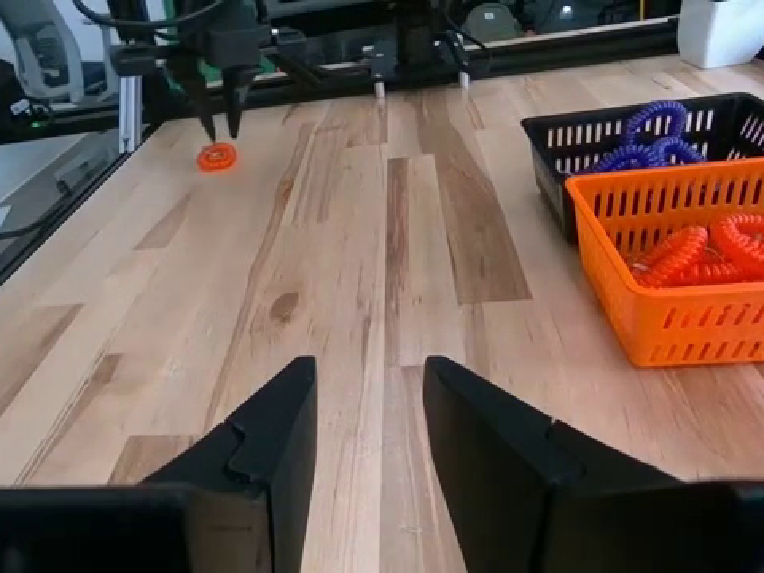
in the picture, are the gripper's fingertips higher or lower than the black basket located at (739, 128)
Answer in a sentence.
The gripper's fingertips are lower in the picture.
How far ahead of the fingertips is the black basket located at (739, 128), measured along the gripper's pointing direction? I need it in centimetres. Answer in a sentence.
The axial distance from the jaws to the black basket located at (739, 128) is 27.7 cm.
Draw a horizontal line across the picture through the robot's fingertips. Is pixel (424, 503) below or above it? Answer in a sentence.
Pixel (424, 503) appears below the robot's fingertips in the picture.
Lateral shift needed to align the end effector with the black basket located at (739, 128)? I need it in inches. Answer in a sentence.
The left/right gap between the gripper fingers and the black basket located at (739, 128) measures 10.8 in to the right.
